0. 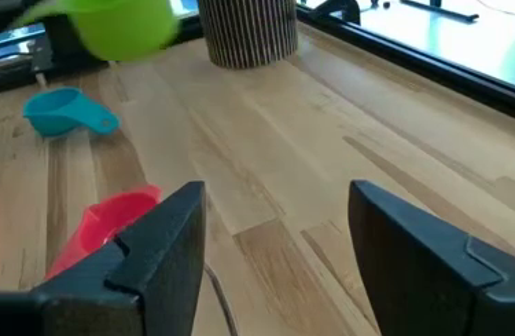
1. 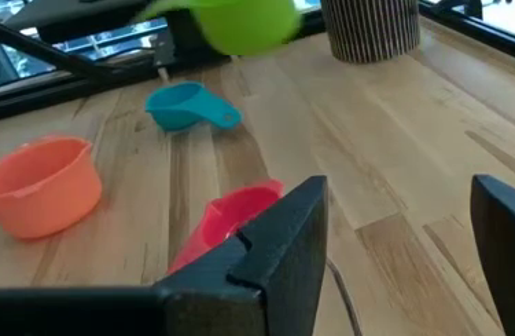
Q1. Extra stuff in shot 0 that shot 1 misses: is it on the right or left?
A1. right

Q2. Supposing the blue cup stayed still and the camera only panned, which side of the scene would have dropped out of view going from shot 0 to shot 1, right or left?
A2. right

